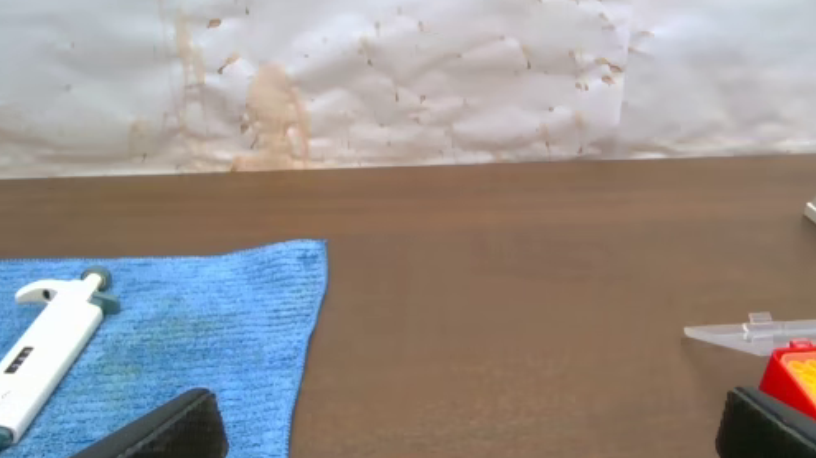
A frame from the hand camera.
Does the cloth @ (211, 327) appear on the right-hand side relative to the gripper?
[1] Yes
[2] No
2

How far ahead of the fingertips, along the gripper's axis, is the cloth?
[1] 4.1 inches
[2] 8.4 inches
2

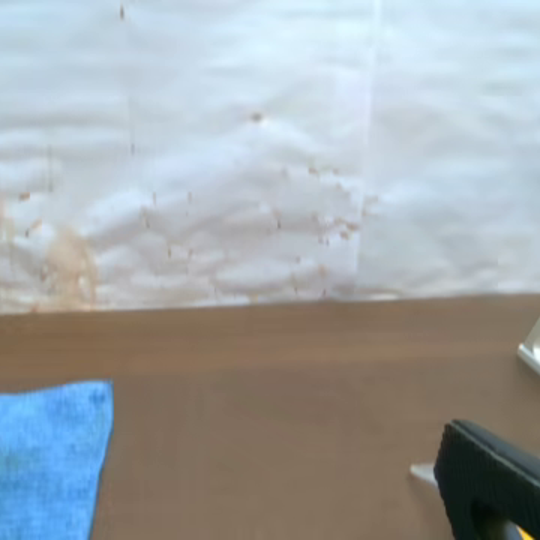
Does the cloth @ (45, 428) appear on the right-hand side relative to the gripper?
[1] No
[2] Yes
1

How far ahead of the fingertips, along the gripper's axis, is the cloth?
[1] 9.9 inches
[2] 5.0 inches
1

